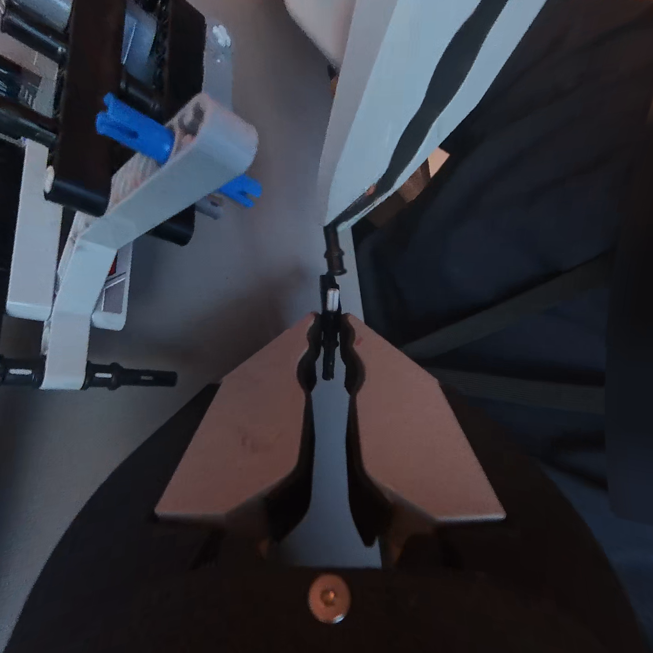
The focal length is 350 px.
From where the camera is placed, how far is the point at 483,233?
10.17 inches

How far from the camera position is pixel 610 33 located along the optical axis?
24.7 cm

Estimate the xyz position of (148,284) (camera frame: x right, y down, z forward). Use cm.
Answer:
(-6.2, -1.4, 12.7)

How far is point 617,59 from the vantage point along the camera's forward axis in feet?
0.777

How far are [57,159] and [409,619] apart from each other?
0.089m

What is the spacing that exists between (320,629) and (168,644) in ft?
0.064

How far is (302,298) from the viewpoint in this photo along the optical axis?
0.190m

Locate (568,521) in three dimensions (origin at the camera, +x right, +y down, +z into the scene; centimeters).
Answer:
(4.3, 3.5, 6.0)

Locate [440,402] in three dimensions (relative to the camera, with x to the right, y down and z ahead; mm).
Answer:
(29, 20, 88)

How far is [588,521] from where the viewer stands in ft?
0.605

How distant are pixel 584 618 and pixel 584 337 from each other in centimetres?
20.6

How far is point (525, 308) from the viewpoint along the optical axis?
223mm

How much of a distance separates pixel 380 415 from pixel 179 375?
0.254 feet

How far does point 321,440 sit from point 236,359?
2.32 inches

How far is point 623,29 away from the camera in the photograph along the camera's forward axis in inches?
9.62

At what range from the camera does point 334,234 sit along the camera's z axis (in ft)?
0.431

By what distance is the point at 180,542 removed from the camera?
5.8cm
